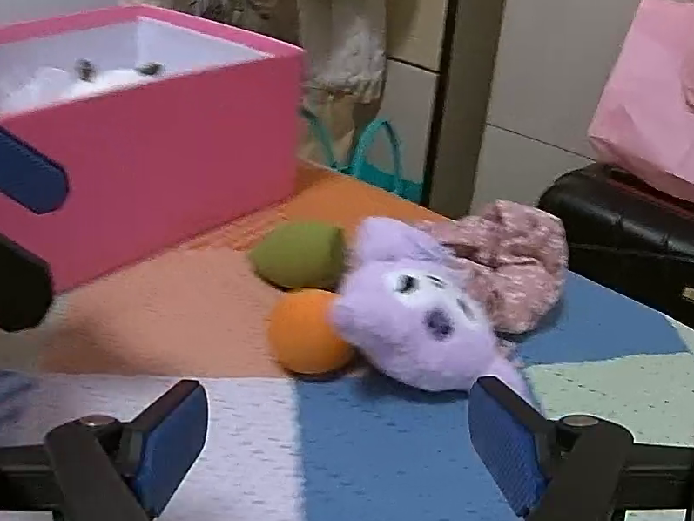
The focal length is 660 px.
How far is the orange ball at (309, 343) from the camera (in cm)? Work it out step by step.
Physical size ~ 4.1 cm
Edges: (292, 292), (320, 376)
Size in the image = sqrt((320 - 292)**2 + (376 - 292)**2) = 89 px
Depth = focal length * physical size / size in the image = 660 * 4.1 / 89 = 30.4 cm
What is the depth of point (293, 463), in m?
0.257
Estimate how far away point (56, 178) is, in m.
0.206
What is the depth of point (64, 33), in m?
0.473
